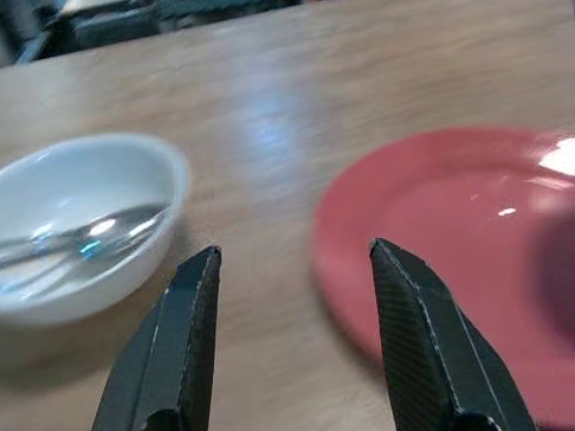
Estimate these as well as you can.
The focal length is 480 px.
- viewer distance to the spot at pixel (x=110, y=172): 291 mm
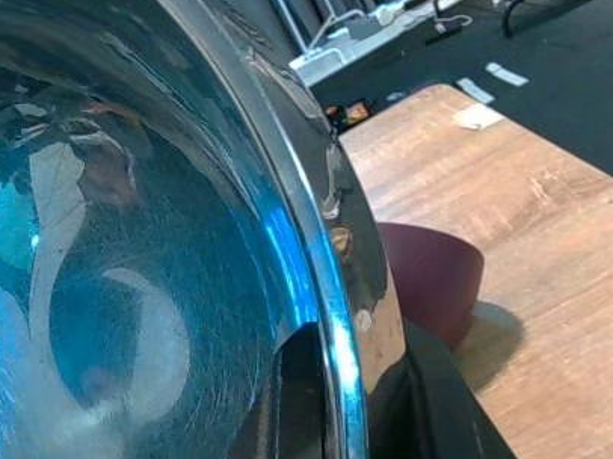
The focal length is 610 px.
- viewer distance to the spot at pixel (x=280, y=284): 101 mm
